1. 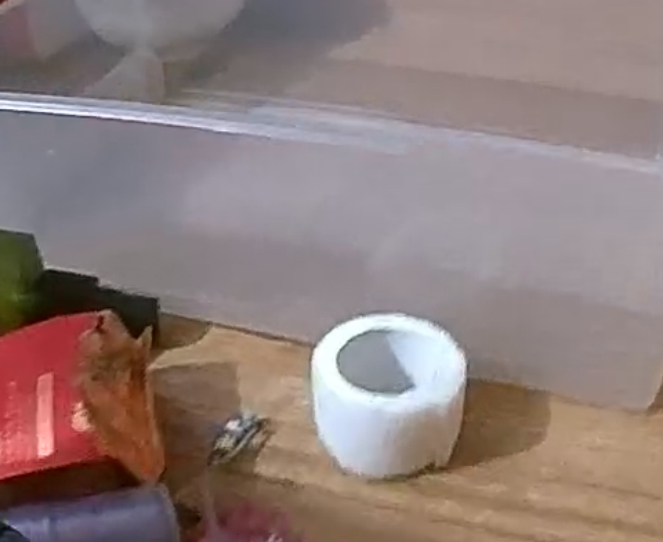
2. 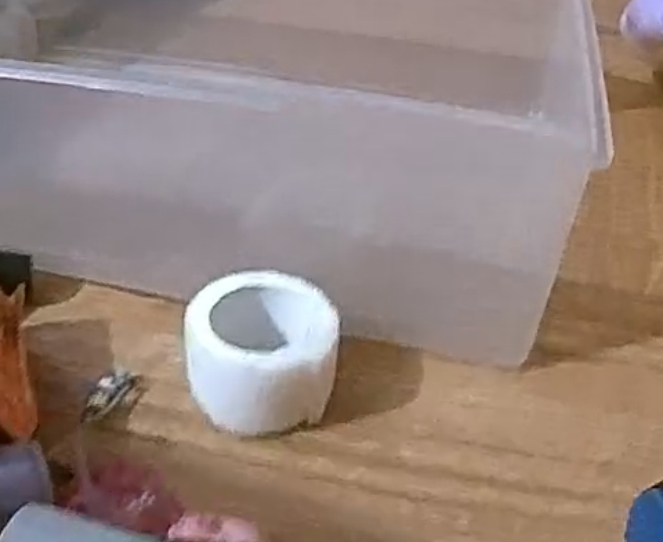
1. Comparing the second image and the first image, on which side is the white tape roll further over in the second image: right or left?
left
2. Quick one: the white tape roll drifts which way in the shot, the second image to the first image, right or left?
right
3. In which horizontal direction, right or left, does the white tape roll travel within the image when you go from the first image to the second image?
left
